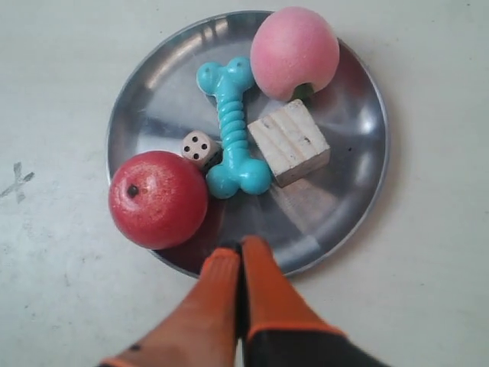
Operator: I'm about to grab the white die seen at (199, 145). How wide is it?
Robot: Around 2.6 cm across.
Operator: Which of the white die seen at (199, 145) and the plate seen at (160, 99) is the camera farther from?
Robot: The farther one is the plate.
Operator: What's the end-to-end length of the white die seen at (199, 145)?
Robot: Around 3.7 cm long.
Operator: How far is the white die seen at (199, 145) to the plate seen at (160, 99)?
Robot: About 8.8 cm.
